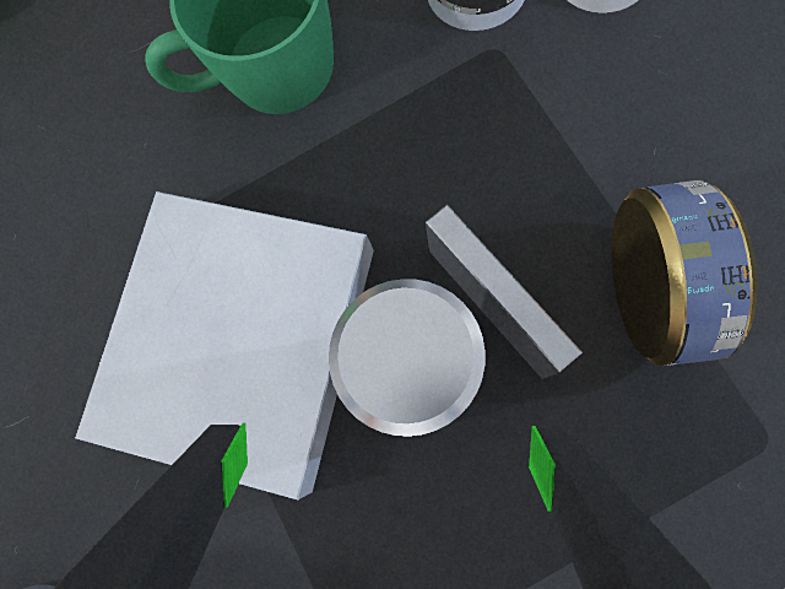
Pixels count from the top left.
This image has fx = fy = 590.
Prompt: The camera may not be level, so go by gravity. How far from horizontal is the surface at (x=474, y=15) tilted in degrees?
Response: Approx. 89°

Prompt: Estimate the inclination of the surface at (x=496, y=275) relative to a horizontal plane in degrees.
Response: Approx. 0°

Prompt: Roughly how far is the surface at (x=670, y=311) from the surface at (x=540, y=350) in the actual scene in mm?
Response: Approx. 57 mm

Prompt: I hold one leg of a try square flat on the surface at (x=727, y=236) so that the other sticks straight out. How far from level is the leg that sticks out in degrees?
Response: Approx. 83°

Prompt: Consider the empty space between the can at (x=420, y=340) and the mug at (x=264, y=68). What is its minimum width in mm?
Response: Approx. 149 mm

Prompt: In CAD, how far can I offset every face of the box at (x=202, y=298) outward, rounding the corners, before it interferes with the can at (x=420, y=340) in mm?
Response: Approx. 19 mm

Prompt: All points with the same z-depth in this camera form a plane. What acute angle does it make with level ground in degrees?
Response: Approx. 13°

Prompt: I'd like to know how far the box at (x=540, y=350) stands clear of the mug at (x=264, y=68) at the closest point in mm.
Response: Approx. 115 mm

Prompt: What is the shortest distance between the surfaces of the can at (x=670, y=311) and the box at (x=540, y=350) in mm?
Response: Approx. 34 mm

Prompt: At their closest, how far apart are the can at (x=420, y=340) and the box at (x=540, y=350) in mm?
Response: Approx. 22 mm

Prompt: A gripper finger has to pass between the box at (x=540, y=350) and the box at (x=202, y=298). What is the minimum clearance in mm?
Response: Approx. 32 mm

